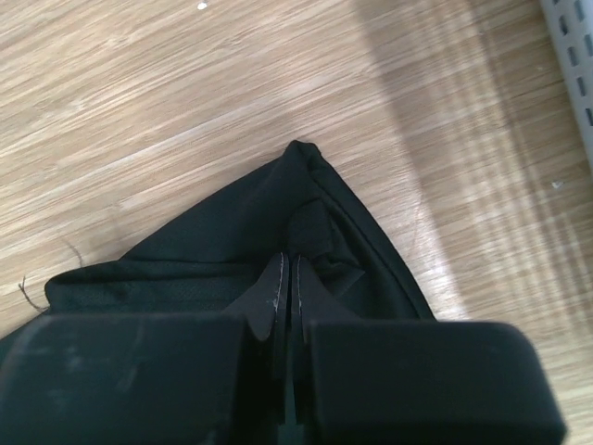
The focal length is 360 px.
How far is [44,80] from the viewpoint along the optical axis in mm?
169

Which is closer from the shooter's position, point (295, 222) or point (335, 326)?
point (335, 326)

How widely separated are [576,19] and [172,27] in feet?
0.516

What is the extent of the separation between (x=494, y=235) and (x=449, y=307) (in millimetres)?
36

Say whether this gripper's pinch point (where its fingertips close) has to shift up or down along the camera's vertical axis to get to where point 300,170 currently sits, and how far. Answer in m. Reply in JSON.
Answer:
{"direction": "up", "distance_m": 0.040}

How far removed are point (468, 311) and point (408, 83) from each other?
10.0 cm

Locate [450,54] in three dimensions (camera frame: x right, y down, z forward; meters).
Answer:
(0.062, -0.068, 0.146)

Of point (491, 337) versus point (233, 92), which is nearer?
point (491, 337)

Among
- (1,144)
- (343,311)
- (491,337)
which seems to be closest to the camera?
(491,337)

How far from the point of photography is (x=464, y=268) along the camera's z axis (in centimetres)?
15.4

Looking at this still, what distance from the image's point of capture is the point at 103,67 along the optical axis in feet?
0.541

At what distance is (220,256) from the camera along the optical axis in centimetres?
16.6

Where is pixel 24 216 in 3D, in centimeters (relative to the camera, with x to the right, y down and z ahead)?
(-13.6, -0.3, 17.9)

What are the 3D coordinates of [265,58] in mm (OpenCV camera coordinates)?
(-14, -70, 155)

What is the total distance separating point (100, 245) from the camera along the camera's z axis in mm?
175

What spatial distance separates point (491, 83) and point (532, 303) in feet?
0.305

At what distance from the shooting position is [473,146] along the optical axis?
5.84 inches

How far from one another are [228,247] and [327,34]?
0.101m

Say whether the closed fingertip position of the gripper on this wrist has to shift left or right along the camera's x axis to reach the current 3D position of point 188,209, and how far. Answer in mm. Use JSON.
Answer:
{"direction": "left", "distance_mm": 48}

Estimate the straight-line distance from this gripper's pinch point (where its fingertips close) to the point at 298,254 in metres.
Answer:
0.010

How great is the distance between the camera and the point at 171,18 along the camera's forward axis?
0.159 metres

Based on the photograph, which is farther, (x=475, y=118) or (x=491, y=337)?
(x=475, y=118)

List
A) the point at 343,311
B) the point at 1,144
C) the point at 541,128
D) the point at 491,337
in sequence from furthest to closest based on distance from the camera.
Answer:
the point at 1,144 > the point at 541,128 > the point at 343,311 > the point at 491,337

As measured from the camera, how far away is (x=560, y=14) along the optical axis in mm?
132

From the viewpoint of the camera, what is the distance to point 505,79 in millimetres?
144

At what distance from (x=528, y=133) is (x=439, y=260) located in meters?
0.062

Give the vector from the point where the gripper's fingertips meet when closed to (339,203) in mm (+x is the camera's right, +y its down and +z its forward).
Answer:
(21, -26, 6)
